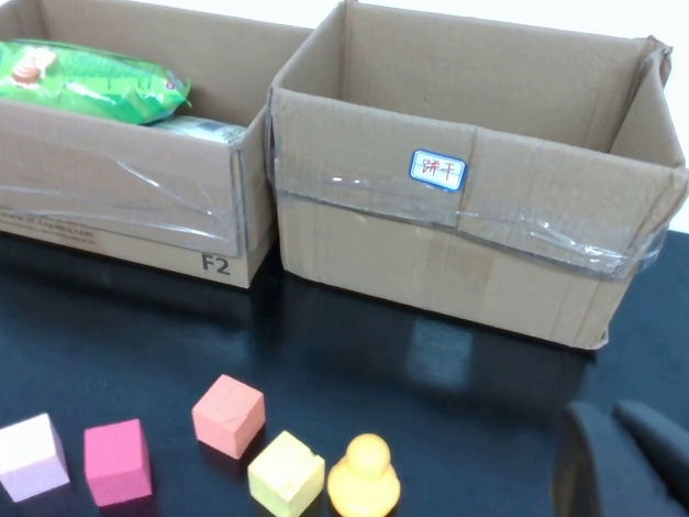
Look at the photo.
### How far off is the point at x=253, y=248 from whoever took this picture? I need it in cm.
57.3 cm, roughly.

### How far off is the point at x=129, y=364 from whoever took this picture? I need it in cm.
52.3 cm, roughly.

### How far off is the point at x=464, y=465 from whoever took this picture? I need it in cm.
47.4 cm, roughly.

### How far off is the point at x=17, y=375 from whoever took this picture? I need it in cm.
51.0 cm, roughly.

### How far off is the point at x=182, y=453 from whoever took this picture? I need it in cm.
46.8 cm, roughly.

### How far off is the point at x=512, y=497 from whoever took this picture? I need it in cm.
45.9 cm, roughly.

